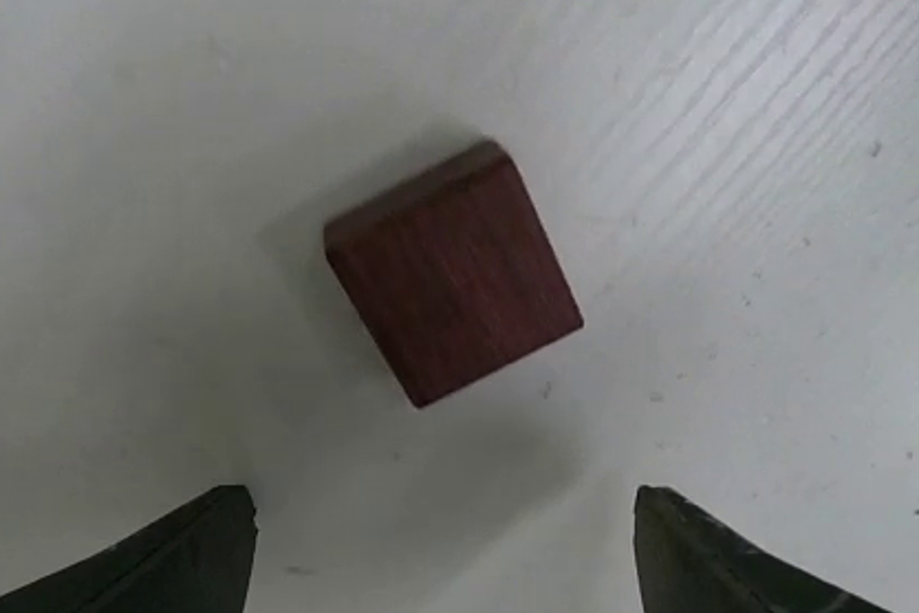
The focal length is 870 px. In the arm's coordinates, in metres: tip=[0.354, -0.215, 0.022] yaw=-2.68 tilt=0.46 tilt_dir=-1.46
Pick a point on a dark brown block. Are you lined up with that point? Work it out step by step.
Dark brown block: at (448, 267)
Spot straight below the gripper: (430, 478)
Offset right in the picture: about 0.002 m
Offset up in the picture: about 0.042 m
Picture right, in the arm's axes = (cos(yaw), sin(yaw)) = (cos(-2.68), sin(-2.68)) = (-0.895, -0.445)
Picture up, in the arm's axes = (-sin(yaw), cos(yaw)) = (0.445, -0.895)
Move = offset right * picture right + offset up * picture up = 0.002 * (-0.895, -0.445) + 0.042 * (0.445, -0.895) = (0.017, -0.038) m
Goal = tip + move = (0.354, -0.215) + (0.017, -0.038) = (0.371, -0.253) m
Length of the move = sqrt(0.017^2 + (-0.038)^2) = 0.042 m
Lined up (within 0.02 m)? 0.042 >= 0.02, so no
